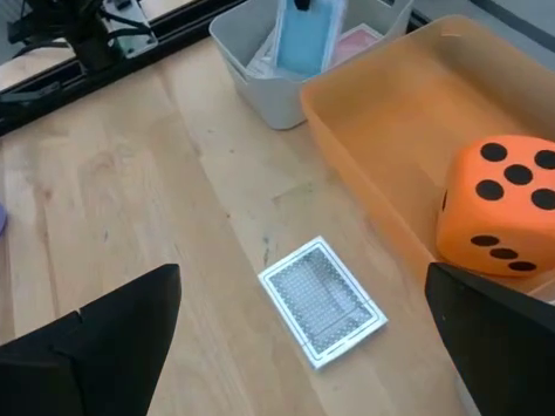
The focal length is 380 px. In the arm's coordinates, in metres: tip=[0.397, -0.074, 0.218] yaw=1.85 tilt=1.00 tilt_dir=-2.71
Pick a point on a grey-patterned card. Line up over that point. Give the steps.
Grey-patterned card: at (322, 300)
Spot straight below the gripper: (347, 402)
Offset right in the image ≈ -0.010 m
Offset up in the image ≈ 0.070 m
Image right, in the arm's axes = (cos(yaw), sin(yaw)) = (cos(1.85), sin(1.85)) = (-0.276, 0.961)
Image up, in the arm's axes = (-sin(yaw), cos(yaw)) = (-0.961, -0.276)
Move = offset right × image right + offset up × image up = -0.010 × (-0.276, 0.961) + 0.070 × (-0.961, -0.276) = (-0.065, -0.029) m
Target = tip + move = (0.397, -0.074) + (-0.065, -0.029) = (0.332, -0.103) m
Distance to move = √((-0.065)² + (-0.029)²) = 0.071 m
Lined up to begin with (within 0.02 m)? 0.071 ≥ 0.02, so no
